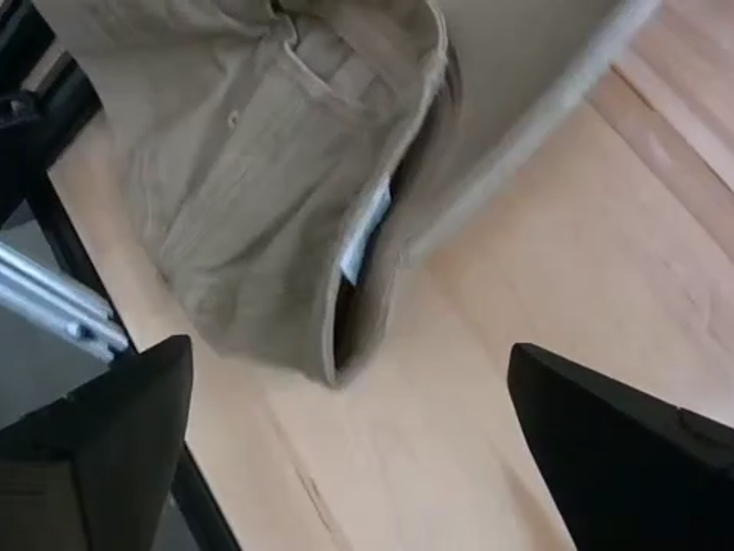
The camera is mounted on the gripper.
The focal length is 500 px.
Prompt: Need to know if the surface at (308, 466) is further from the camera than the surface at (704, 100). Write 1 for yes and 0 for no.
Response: 1

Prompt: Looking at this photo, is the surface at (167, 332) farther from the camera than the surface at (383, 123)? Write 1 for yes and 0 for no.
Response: 1

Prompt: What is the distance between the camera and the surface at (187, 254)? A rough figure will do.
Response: The range from the camera to the surface at (187, 254) is 235mm.

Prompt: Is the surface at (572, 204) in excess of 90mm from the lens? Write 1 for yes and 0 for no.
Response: 1

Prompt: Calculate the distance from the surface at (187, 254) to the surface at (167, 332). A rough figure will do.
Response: The straight-line distance between the surface at (187, 254) and the surface at (167, 332) is 42mm.

